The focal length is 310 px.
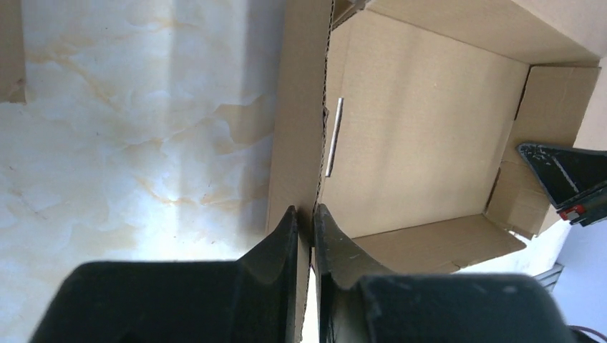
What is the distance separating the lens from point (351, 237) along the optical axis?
0.100 meters

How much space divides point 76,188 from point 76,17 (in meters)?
0.078

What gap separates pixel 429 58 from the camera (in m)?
0.245

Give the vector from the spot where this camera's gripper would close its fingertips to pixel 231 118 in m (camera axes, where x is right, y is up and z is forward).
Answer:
(-0.045, 0.050, 0.032)

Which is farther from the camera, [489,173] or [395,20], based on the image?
[489,173]

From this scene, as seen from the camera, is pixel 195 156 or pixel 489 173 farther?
pixel 489 173

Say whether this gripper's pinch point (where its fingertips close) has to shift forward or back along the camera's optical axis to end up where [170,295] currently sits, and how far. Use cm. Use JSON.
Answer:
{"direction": "back", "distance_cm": 11.5}

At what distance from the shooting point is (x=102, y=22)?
13.5 cm

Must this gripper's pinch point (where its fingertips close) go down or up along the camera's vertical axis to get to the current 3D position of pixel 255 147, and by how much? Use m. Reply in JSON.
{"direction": "up", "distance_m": 0.034}

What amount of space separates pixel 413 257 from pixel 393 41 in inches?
7.01

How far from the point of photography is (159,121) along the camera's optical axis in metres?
0.161

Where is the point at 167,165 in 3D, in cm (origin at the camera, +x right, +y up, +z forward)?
(-7.8, 0.3, 17.0)

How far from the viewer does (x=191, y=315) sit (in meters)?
0.034

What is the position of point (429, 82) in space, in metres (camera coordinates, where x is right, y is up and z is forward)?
(0.100, 0.074, 0.255)

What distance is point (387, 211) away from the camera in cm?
28.4

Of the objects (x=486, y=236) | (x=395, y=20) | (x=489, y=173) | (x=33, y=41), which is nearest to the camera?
(x=33, y=41)

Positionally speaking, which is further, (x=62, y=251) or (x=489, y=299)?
(x=62, y=251)

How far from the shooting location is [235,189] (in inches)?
7.79

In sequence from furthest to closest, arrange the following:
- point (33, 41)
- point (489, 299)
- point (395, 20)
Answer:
point (395, 20) > point (33, 41) > point (489, 299)

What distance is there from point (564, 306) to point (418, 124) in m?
0.251

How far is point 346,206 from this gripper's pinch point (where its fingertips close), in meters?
0.109

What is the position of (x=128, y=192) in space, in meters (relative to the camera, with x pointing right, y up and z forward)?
(-0.096, -0.011, 0.164)

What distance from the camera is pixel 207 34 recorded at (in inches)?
6.28

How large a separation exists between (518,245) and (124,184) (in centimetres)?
37.6

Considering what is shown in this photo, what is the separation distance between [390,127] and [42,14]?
216mm

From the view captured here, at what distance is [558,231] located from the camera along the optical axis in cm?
62.8

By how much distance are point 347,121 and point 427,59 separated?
8.8 cm
